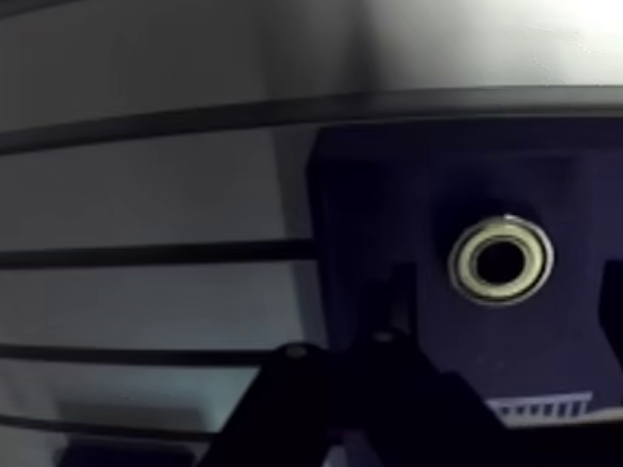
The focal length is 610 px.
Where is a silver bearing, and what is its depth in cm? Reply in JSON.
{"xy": [502, 249], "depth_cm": 19.7}
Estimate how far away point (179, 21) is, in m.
0.171
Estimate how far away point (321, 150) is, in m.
0.169
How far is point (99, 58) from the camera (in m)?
0.176
